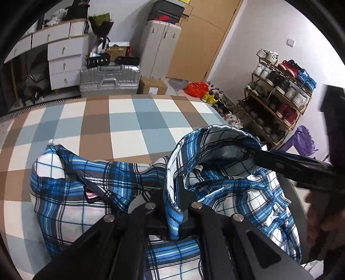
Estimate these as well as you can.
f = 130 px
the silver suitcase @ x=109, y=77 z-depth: 84 cm
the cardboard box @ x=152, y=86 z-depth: 107 cm
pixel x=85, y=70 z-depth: 72 cm
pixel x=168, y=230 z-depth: 7 cm
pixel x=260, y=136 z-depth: 118 cm
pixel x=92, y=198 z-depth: 16 cm
